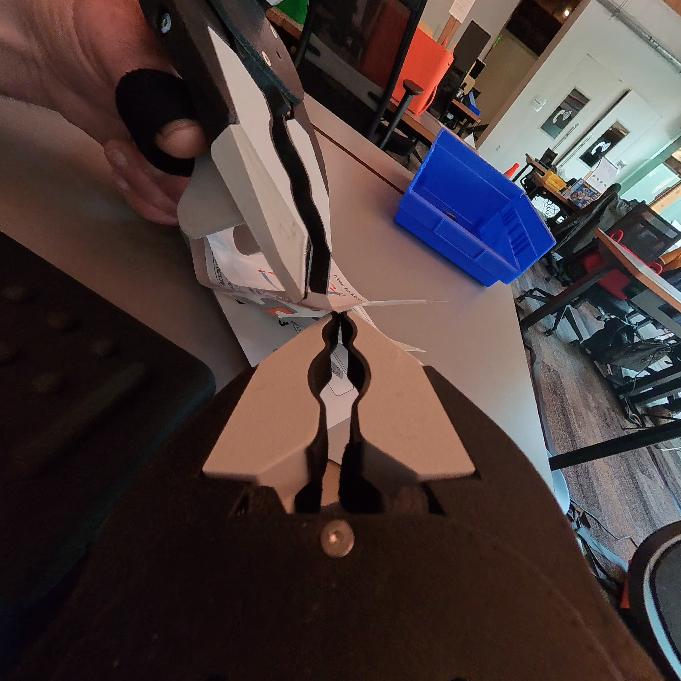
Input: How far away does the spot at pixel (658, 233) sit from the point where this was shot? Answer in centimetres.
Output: 219.3 centimetres
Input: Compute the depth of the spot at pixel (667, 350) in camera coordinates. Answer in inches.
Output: 92.4 inches
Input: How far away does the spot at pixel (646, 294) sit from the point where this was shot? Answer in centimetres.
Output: 163.4 centimetres
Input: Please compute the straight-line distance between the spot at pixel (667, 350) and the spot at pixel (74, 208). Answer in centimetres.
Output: 358.9 centimetres
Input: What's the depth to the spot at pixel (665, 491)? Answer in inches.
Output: 72.5 inches
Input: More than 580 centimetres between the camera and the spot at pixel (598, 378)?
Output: No
